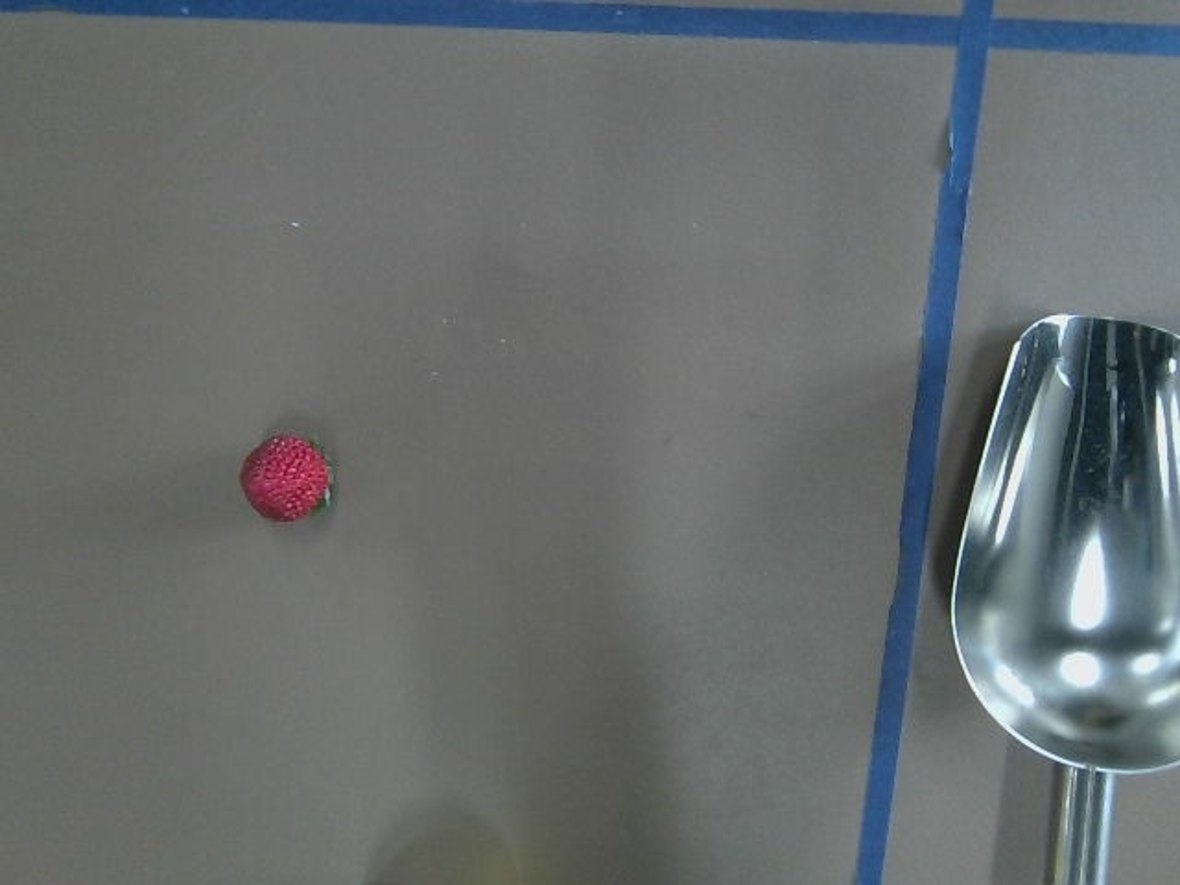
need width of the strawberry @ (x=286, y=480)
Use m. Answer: approx. 0.031 m
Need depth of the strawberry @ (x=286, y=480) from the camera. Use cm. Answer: approx. 31.2 cm
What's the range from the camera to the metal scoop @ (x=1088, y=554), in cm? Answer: approx. 28.8 cm
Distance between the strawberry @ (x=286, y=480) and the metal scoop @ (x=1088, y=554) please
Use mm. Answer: approx. 282 mm
